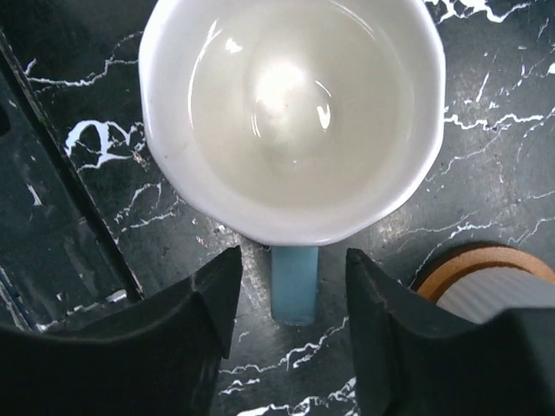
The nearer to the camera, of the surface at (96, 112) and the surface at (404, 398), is the surface at (404, 398).
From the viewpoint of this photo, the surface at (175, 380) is 0.077 m away.
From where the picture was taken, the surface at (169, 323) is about 0.077 m away.
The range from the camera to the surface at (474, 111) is 0.214 m.
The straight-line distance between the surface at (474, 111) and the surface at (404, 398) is 0.202 m.
